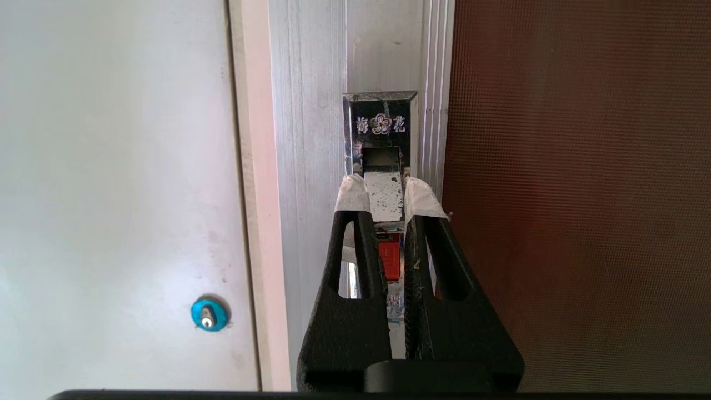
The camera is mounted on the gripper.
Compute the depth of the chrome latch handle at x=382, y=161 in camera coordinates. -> 148 mm
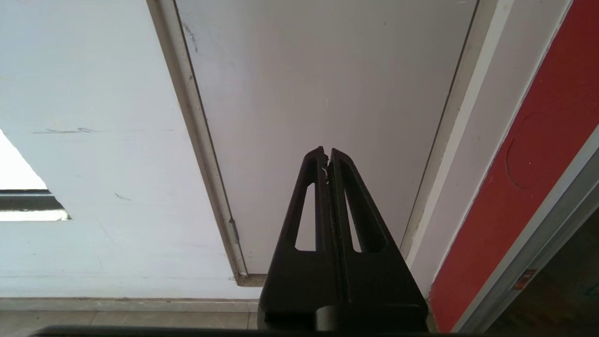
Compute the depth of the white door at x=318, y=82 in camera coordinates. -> 611 mm
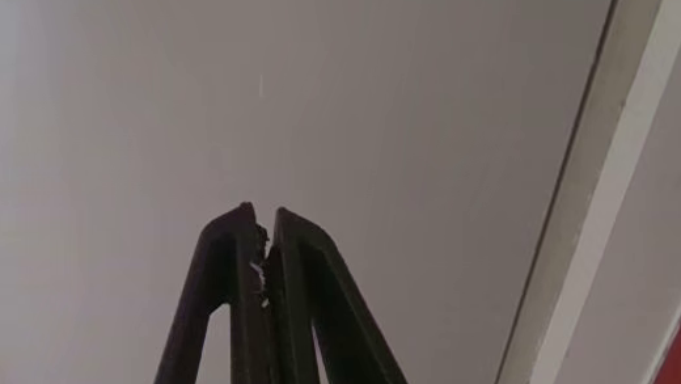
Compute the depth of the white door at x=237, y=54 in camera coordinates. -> 634 mm
